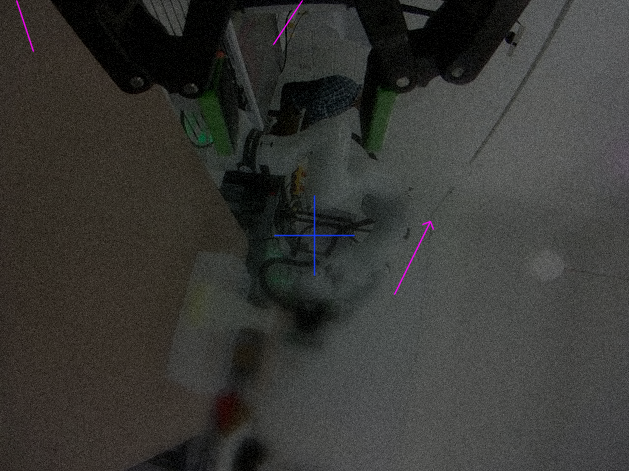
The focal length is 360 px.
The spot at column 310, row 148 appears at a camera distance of 3 ft.
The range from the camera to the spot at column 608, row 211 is 12 ft.
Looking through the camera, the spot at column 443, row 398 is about 13 ft away.
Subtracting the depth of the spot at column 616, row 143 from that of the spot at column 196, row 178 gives -7 ft.
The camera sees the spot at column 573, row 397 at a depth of 12 ft.
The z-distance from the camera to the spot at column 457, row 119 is 10 ft.
